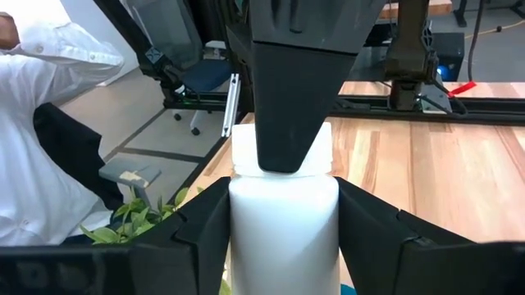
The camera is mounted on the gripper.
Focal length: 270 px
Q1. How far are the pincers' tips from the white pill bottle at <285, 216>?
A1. 2.8 centimetres.

